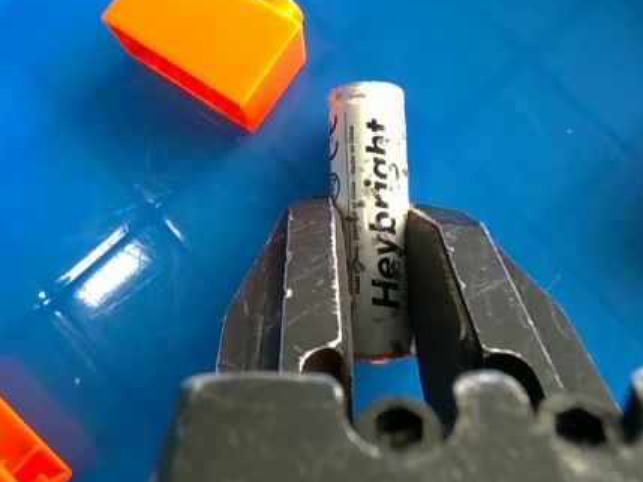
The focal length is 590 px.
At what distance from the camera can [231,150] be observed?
0.389ft

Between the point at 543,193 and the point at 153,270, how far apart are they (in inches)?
3.08

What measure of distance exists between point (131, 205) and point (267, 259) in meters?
0.045

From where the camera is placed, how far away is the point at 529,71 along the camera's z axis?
0.120 m

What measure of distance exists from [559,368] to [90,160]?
0.314ft

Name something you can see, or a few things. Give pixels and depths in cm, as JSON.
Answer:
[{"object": "battery", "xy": [370, 210], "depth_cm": 9.9}]

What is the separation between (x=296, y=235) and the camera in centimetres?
9.0

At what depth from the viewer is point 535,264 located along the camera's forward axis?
11.5 cm

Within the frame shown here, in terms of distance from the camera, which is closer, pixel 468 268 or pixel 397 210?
pixel 468 268

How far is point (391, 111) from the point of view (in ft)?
0.337

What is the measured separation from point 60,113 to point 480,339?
0.097 m

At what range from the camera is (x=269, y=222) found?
0.383 ft

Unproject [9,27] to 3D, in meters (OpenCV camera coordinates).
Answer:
(-0.066, -0.045, 0.122)

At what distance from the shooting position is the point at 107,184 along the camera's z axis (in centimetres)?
11.9

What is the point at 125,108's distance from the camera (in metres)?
0.120

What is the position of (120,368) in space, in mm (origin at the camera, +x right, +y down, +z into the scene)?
(-38, 24, 113)

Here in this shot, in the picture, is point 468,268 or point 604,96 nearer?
point 468,268

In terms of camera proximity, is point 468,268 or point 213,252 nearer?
point 468,268
